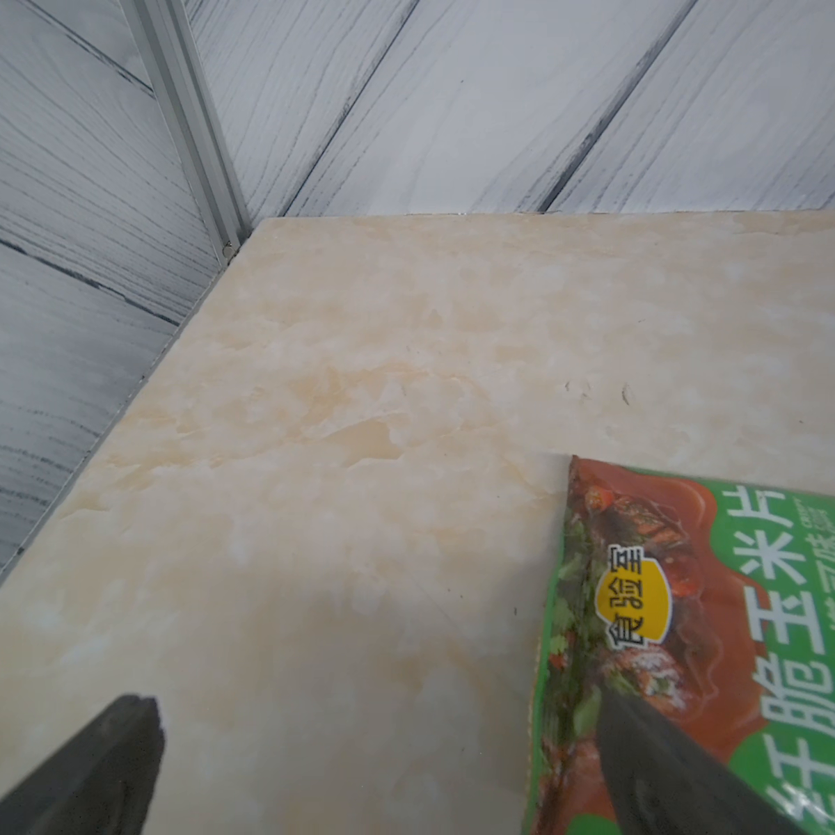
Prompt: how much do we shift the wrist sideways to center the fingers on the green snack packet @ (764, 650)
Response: I'd say 11 cm to the right.

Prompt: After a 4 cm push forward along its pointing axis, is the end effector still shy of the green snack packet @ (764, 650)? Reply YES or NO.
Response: NO

